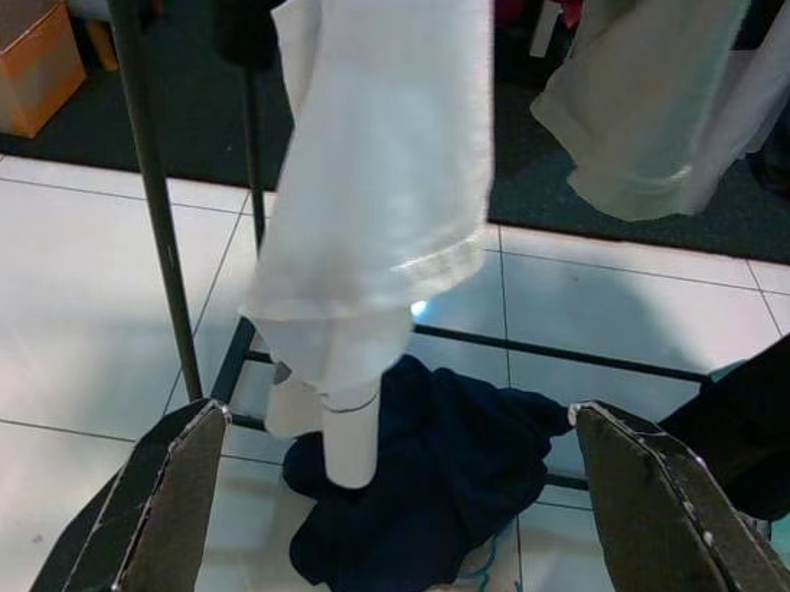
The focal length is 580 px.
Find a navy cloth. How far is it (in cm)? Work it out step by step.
Pixel: (463, 442)
Opposite edges: (306, 579), (496, 389)
Span in pixels = √((496 − 306)² + (579 − 389)²) = 269 px
Actual span ≈ 37.2 cm
Depth = focal length × actual span ÷ span in pixels = 580 × 37.2 ÷ 269 = 80.2 cm
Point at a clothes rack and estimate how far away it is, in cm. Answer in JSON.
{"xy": [126, 29], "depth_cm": 39.9}
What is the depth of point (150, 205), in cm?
52.0
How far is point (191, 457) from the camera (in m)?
0.090
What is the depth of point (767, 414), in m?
0.410
